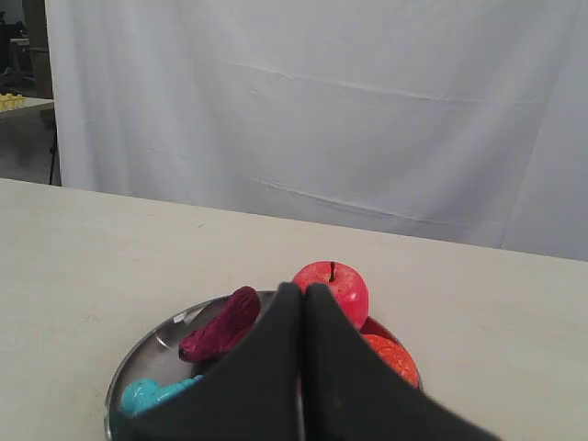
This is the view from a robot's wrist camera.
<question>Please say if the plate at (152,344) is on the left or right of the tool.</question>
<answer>left</answer>
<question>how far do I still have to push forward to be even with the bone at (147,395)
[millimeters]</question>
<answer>approximately 181 millimeters</answer>
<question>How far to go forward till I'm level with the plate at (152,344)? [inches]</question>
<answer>approximately 10.3 inches</answer>
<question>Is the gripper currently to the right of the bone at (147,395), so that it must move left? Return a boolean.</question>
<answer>true</answer>
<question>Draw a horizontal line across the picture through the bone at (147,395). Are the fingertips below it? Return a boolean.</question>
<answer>false</answer>
